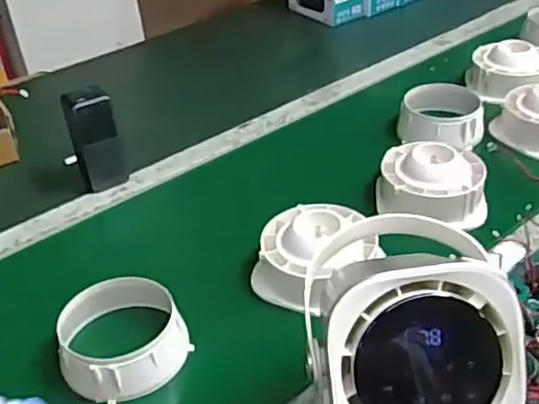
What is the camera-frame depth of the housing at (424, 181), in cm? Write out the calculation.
Edge pixels: (375, 186), (485, 186)
Actual size parallel to the image plane ≈ 14.3 cm
Size in the image = 485 - 375 = 110 px
Focal length ≈ 650 px
Distance = focal length × actual size / size in the image = 650 × 14.3 / 110 = 84.5 cm
